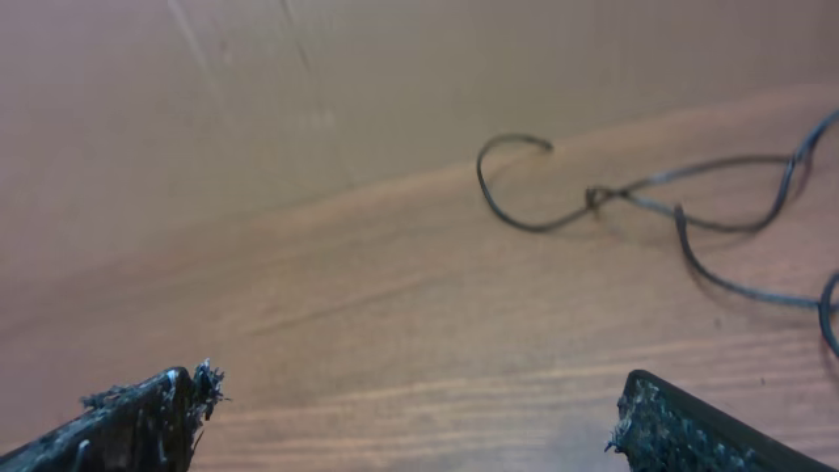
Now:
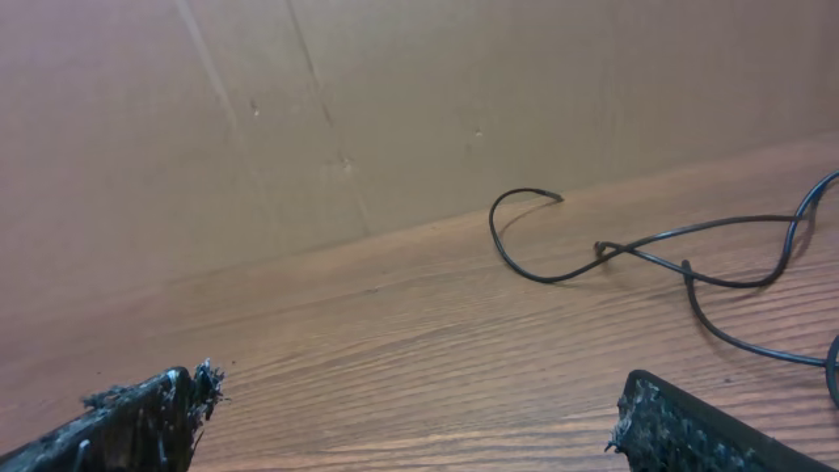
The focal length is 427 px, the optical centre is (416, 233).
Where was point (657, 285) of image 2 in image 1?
[649, 231]
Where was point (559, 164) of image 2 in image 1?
[550, 110]
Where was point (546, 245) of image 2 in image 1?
[535, 194]
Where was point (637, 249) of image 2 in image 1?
[630, 194]
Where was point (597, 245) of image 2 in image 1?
[588, 191]
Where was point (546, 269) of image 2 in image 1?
[535, 217]
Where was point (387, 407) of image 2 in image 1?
[371, 358]
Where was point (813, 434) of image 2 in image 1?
[802, 376]
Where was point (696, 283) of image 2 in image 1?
[689, 228]
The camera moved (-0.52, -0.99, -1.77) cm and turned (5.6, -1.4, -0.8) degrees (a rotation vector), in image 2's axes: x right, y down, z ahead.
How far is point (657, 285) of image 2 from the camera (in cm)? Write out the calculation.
Match in image 1: (649, 231)
Lens distortion: small
Corrected for the turn = (649, 231) rotated by (-5.6, 1.4, 0.8) degrees = (664, 277)
Parallax in y = 277 - 285 = -8 px, too small to triangulate
Depth by eye ≈ 37.3 cm
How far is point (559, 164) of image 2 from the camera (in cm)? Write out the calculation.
Match in image 1: (550, 110)
Lens distortion: small
Corrected for the turn = (550, 110) rotated by (-5.6, 1.4, 0.8) degrees = (560, 155)
Parallax in y = 155 - 164 = -9 px, too small to triangulate
Depth by eye ≈ 59.0 cm
